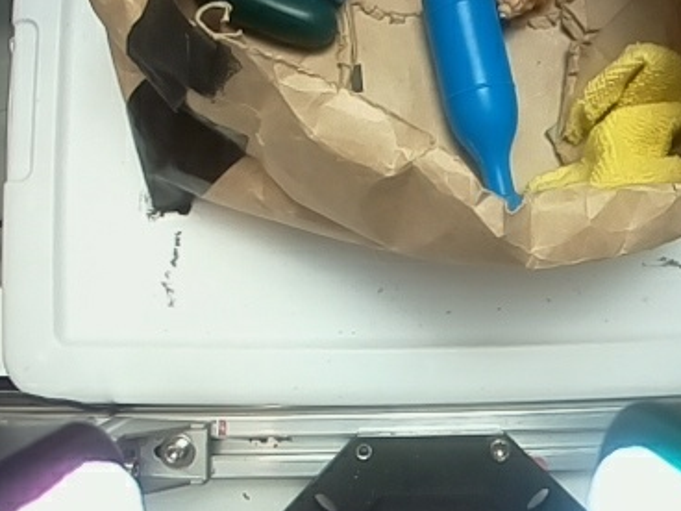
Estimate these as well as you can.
is the surface at <522, 258> more distant from the lens than the white lid at <415, 317> -> Nope
Does the surface at <134, 284> appear deeper in the image than the cloth at <639, 121>? -> Yep
From the viewpoint of this shot, is the surface at <34, 32> under 60 centimetres away? -> Yep
How far is the surface at <263, 299> from where the picture was taken? I need it in centimeters. -> 29.4 centimetres
